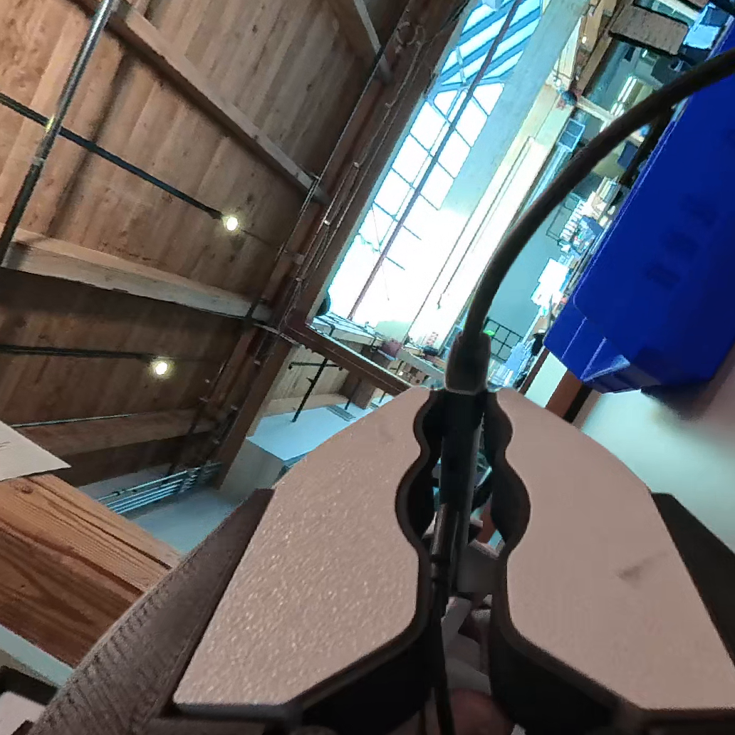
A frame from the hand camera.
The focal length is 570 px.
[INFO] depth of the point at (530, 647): 64 mm
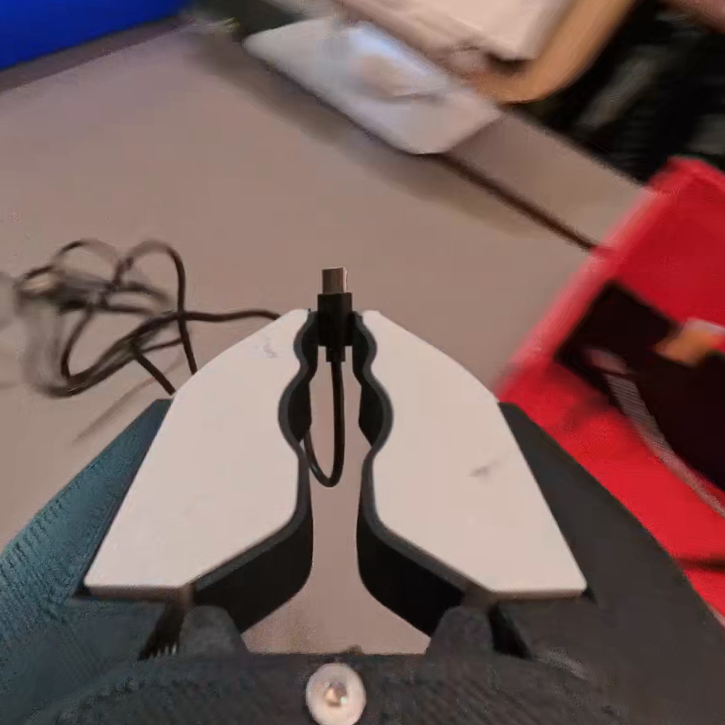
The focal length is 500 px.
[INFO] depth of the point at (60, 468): 215 mm
